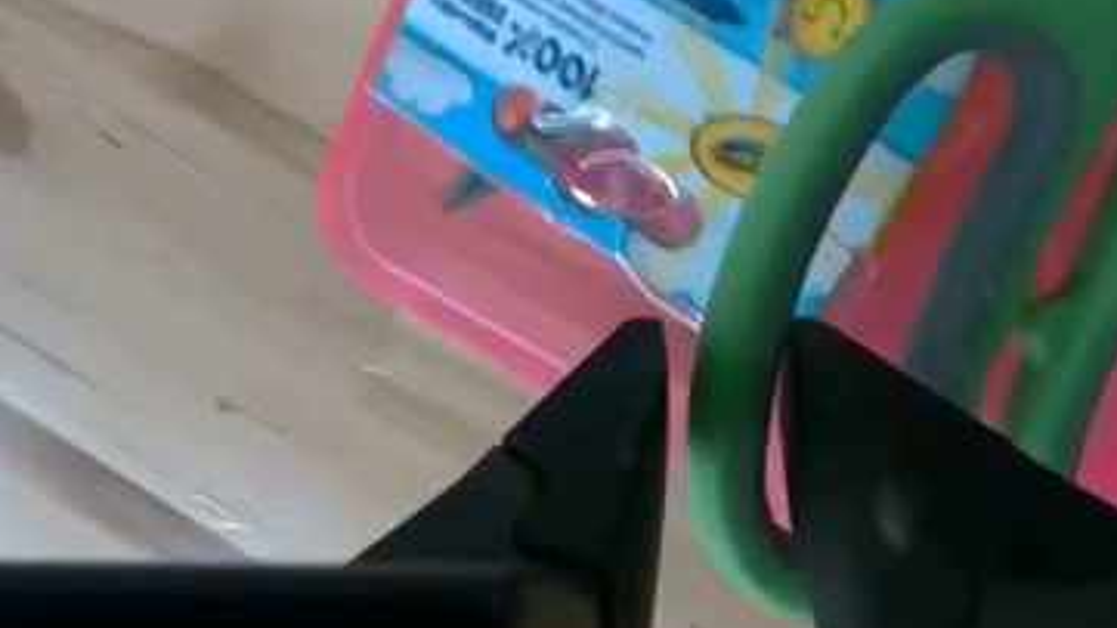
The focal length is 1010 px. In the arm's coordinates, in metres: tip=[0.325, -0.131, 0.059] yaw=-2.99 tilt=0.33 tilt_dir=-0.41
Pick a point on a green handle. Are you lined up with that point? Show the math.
Green handle: at (1084, 1)
Spot straight below the gripper: (739, 368)
Error right in the image ≈ 0.034 m
Error up in the image ≈ 0.039 m
Image right, in the arm's axes = (cos(yaw), sin(yaw)) = (cos(-2.99), sin(-2.99)) = (-0.989, -0.151)
Image up, in the arm's axes = (-sin(yaw), cos(yaw)) = (0.151, -0.989)
Move = error right × image right + error up × image up = 0.034 × (-0.989, -0.151) + 0.039 × (0.151, -0.989) = (-0.028, -0.044) m
Target = tip + move = (0.325, -0.131) + (-0.028, -0.044) = (0.297, -0.175) m
Length of the move = √((-0.028)² + (-0.044)²) = 0.052 m
Lined up (within 0.02 m)? 0.052 ≥ 0.02, so no
